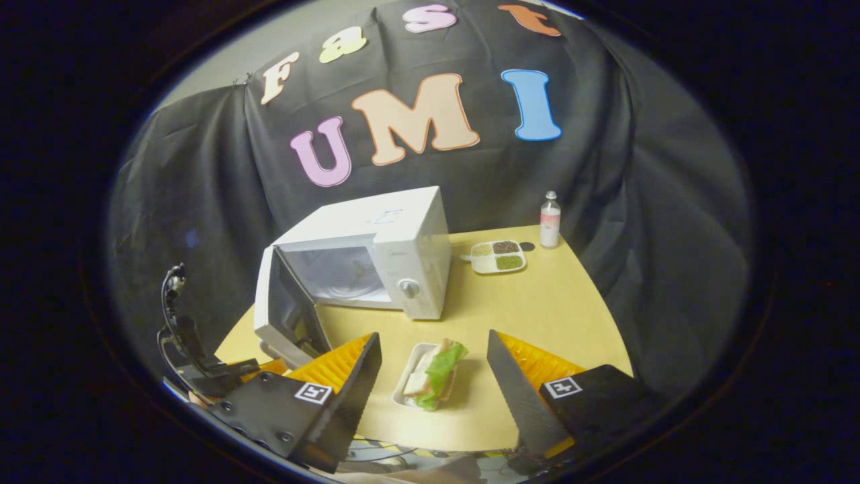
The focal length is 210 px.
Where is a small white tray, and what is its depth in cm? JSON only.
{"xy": [485, 266], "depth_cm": 55.7}
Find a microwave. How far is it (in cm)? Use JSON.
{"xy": [363, 256], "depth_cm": 69.2}
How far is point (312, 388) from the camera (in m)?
0.061
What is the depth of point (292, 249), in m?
0.456
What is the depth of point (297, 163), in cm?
68.5
